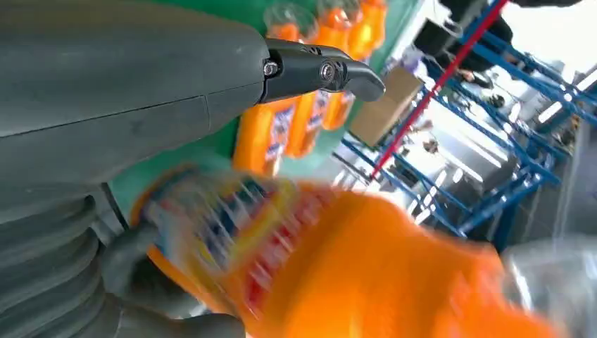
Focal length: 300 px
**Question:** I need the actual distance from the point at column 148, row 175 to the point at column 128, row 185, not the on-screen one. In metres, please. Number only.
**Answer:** 0.026

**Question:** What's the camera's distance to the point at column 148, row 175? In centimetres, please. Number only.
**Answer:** 39.1

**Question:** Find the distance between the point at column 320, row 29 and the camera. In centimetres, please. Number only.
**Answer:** 44.0

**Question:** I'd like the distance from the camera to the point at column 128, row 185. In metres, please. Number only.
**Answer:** 0.374

